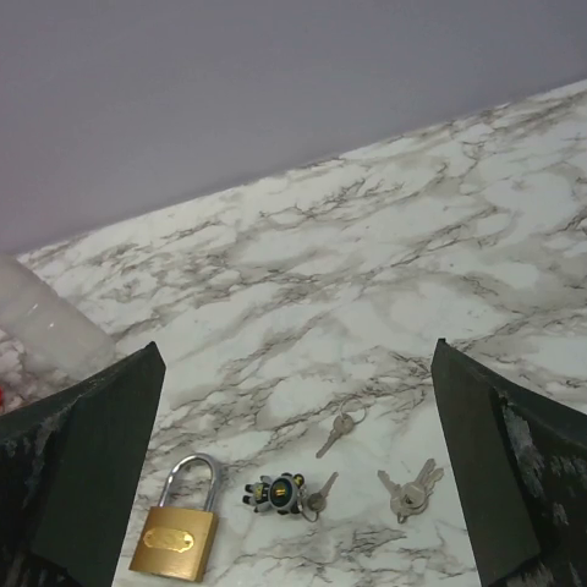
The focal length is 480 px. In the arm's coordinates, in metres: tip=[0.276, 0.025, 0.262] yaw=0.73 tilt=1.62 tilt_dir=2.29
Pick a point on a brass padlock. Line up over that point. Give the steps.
Brass padlock: at (177, 537)
Spot straight below the gripper: (441, 561)
Gap right in the picture ~ -0.204 m
Gap up in the picture ~ 0.033 m
Picture right, in the arm's axes = (cos(yaw), sin(yaw)) = (cos(0.73), sin(0.73)) = (0.745, 0.667)
Picture up, in the arm's axes = (-sin(yaw), cos(yaw)) = (-0.667, 0.745)
Move = gap right * picture right + gap up * picture up = -0.204 * (0.745, 0.667) + 0.033 * (-0.667, 0.745) = (-0.174, -0.111) m
Target = tip + move = (0.276, 0.025) + (-0.174, -0.111) = (0.102, -0.086) m
Distance to move = sqrt((-0.174)**2 + (-0.111)**2) = 0.206 m
Lined up already (within 0.02 m)? 0.206 >= 0.02, so no
